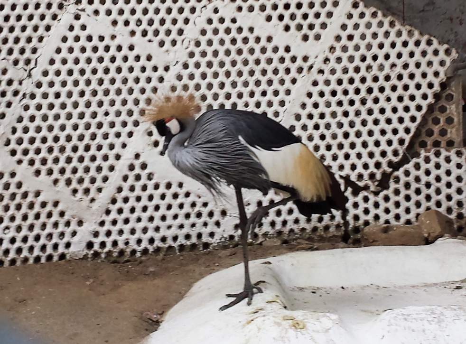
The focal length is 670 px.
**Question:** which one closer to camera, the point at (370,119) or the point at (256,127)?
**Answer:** The point at (256,127).

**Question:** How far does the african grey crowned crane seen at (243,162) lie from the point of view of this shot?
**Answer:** Roughly 2.21 meters.

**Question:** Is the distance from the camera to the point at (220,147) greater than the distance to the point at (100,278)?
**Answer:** No.

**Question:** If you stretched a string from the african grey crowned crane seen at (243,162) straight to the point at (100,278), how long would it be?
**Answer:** Roughly 1.21 meters.

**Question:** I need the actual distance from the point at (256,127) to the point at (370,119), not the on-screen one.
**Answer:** Roughly 1.21 meters.

